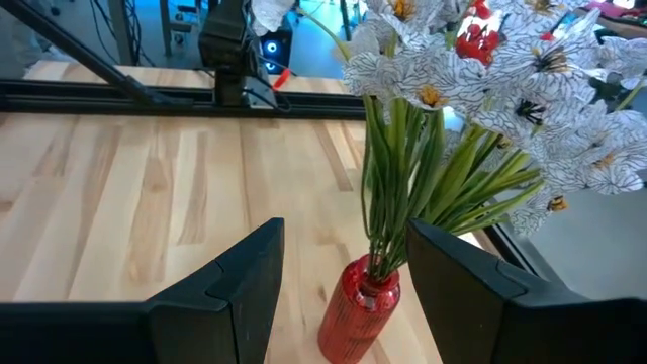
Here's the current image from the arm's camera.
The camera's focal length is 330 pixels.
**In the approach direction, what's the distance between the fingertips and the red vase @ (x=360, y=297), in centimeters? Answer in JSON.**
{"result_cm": 11.1}

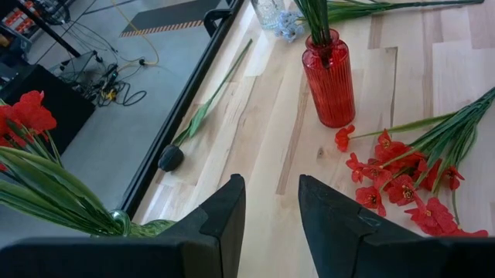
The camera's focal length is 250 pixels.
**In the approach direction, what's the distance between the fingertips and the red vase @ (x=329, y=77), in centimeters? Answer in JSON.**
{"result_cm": 18.9}

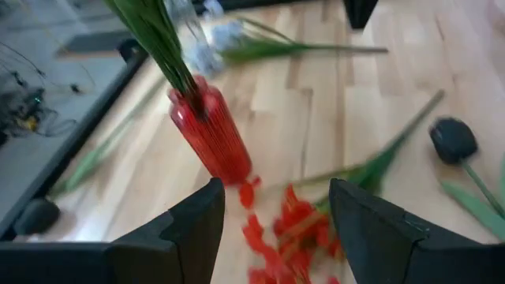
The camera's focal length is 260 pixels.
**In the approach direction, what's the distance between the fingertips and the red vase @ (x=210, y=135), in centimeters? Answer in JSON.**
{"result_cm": 12.9}

